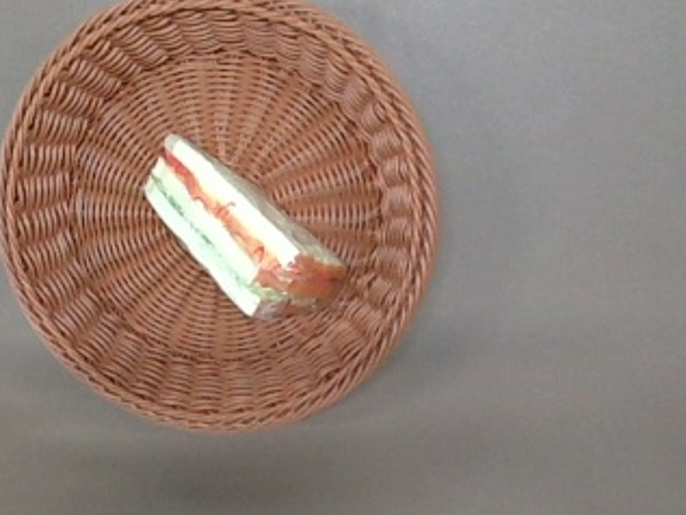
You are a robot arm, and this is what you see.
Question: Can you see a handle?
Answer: No.

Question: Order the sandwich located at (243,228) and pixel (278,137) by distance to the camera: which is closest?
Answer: The sandwich located at (243,228).

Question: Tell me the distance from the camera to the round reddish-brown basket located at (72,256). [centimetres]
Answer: 59.8 cm.

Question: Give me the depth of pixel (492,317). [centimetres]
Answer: 61.7 cm.

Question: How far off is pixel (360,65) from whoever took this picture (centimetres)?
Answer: 54.1 cm.

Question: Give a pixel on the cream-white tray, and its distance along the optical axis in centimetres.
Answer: Not visible.

